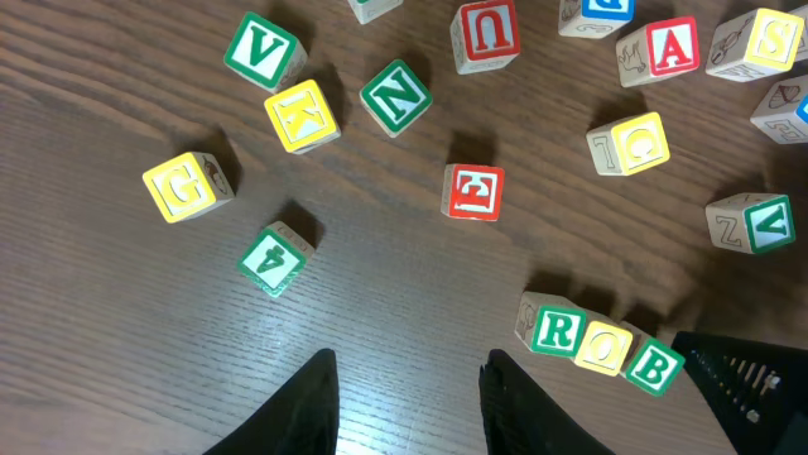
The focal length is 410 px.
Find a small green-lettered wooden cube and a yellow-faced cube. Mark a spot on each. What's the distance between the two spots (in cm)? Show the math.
Small green-lettered wooden cube: pixel (275, 258), depth ≈ 22.8 cm
Yellow-faced cube: pixel (307, 128), depth ≈ 22.0 cm
Gap in the image plane ≈ 7.3 cm
Depth gap = 22.8 − 22.0 = 0.8 cm
Total distance = √(gap in the image plane² + depth gap²) = √(7.3² + 0.8²) = 7.3 cm
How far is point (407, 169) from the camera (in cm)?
25.7
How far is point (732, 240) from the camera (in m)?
0.26
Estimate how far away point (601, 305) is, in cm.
27.7
